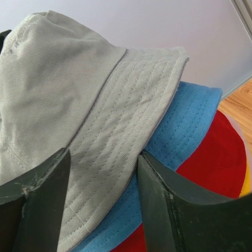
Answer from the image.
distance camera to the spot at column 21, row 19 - 59 centimetres
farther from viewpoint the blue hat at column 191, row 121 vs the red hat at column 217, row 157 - the red hat
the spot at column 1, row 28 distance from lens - 59 centimetres
